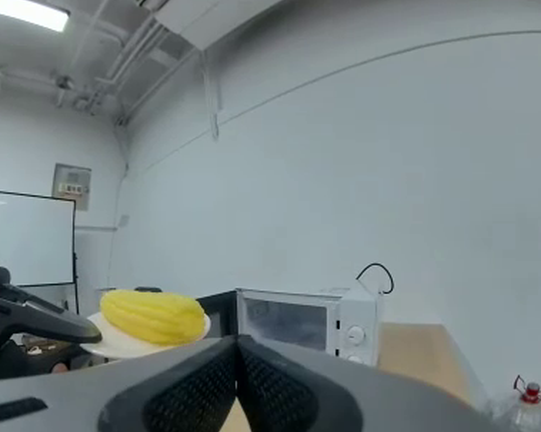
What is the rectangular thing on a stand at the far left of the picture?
A whiteboard.

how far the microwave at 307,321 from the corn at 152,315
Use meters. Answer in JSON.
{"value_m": 0.607}

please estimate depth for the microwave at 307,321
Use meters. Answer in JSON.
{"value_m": 0.676}

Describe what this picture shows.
A robot gripper holds a white plate with a yellow corn-like object on it near a white microwave, in a room with white walls and exposed ceiling pipes.

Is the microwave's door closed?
No, the microwave's door is open.

